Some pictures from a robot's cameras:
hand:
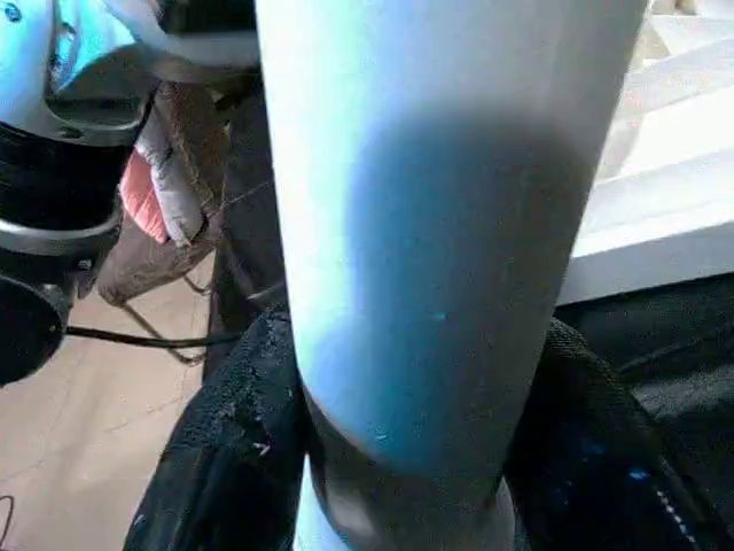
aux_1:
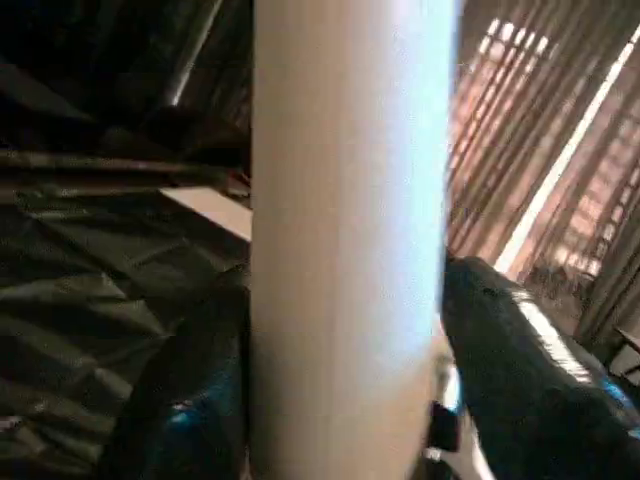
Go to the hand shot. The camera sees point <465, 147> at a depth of 5 centimetres.
